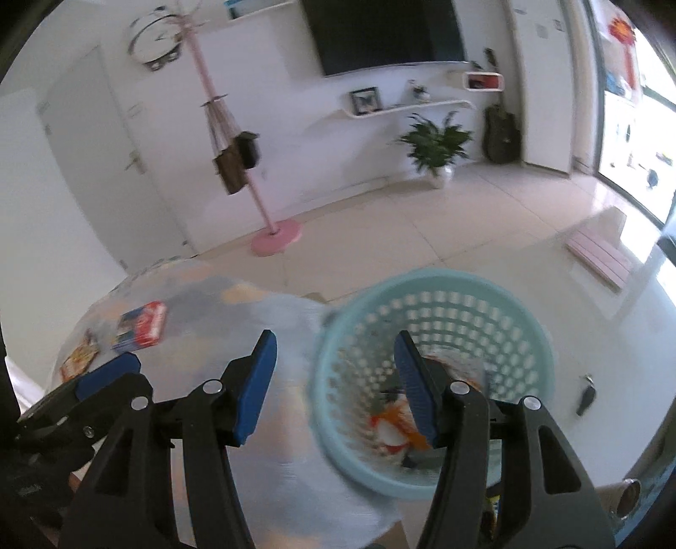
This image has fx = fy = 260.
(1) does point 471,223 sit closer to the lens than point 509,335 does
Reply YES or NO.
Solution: NO
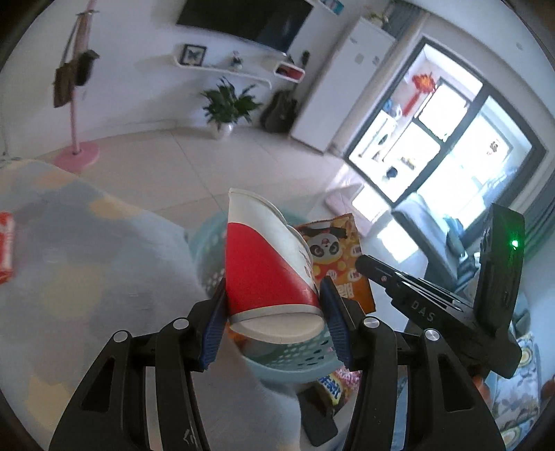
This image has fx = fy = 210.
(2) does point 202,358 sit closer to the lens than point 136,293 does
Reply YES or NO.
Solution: YES
